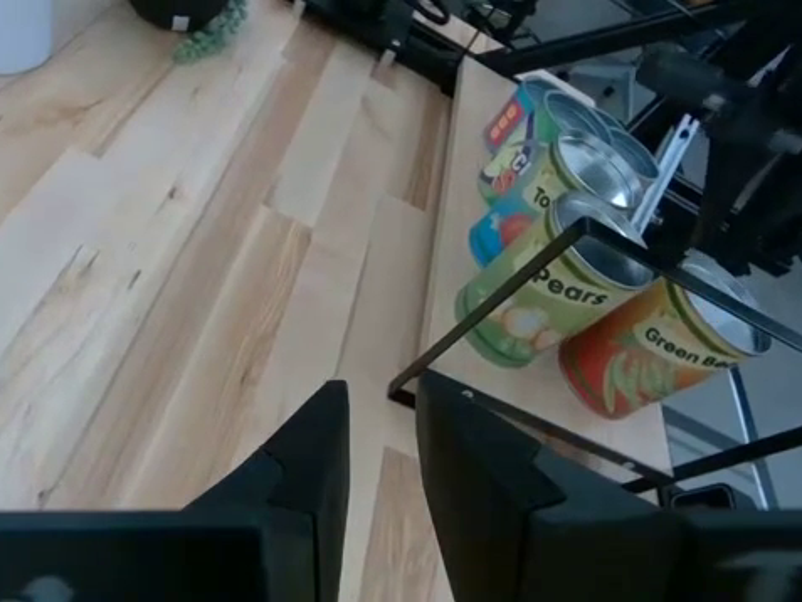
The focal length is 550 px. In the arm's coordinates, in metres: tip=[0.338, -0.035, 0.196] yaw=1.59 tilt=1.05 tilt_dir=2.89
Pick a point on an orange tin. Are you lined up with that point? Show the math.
Orange tin: pixel (646, 352)
Spot straight below the gripper: (176, 580)
Offset right in the image ≈ 0.241 m
Offset up in the image ≈ 0.126 m
Image right, in the arm's axes = (cos(yaw), sin(yaw)) = (cos(1.59), sin(1.59)) = (-0.019, 1.000)
Image up, in the arm's axes = (-sin(yaw), cos(yaw)) = (-1.000, -0.019)
Move = offset right × image right + offset up × image up = 0.241 × (-0.019, 1.000) + 0.126 × (-1.000, -0.019) = (-0.131, 0.239) m
New position = tip + move = (0.338, -0.035) + (-0.131, 0.239) = (0.207, 0.204) m
Distance to move = √((-0.131)² + 0.239²) = 0.273 m
Lined up (within 0.02 m)? 0.273 ≥ 0.02, so no
